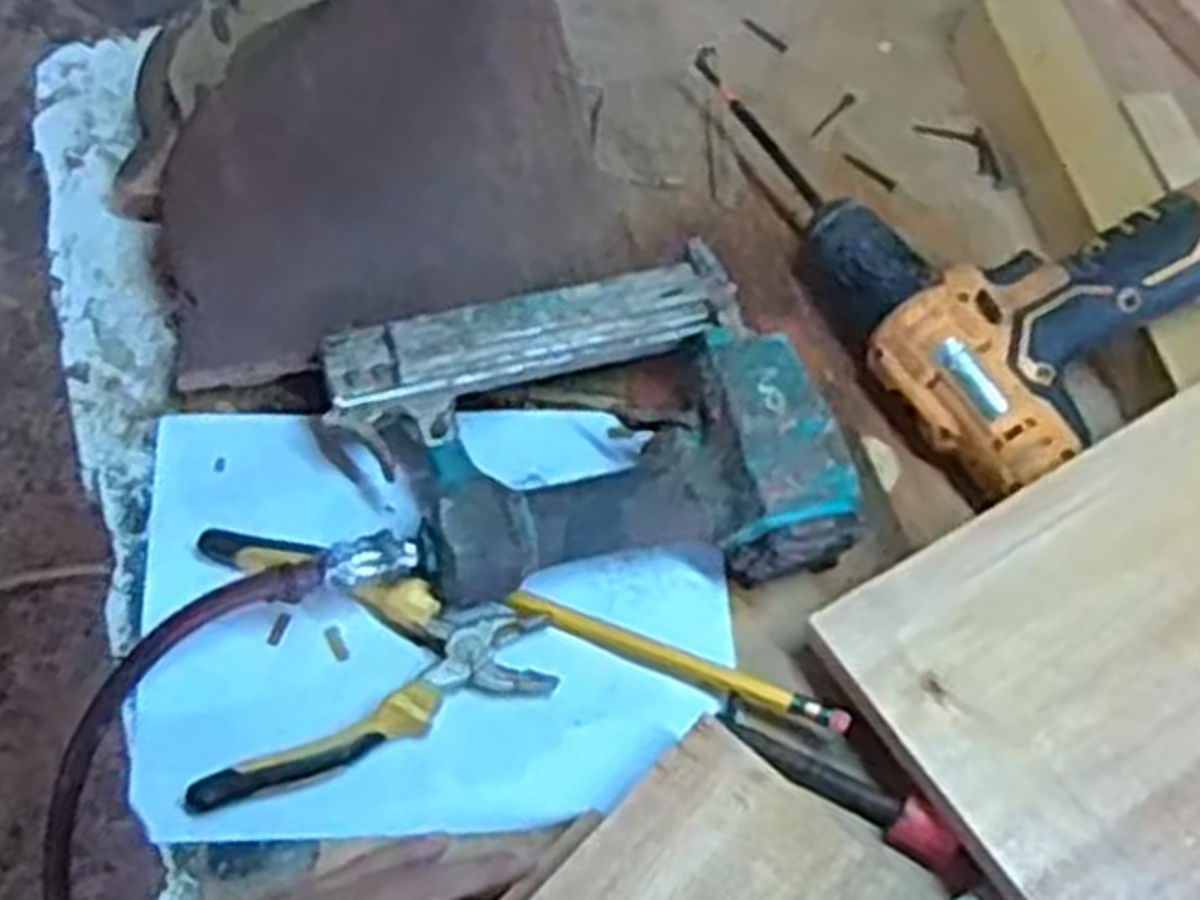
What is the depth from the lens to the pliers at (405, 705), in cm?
62.1
